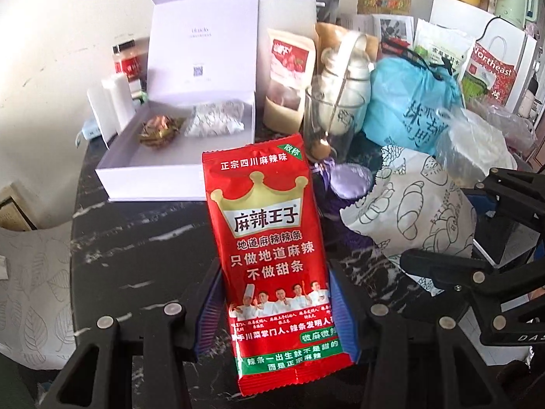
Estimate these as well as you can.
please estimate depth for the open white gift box 39.2 cm
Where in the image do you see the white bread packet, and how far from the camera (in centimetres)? x=419, y=203, 10.8 cm
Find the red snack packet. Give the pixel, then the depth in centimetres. x=272, y=242, 11.2 cm
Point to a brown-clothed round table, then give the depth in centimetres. The camera can't see the brown-clothed round table from here.
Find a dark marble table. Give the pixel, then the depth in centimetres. x=143, y=242, 25.8 cm
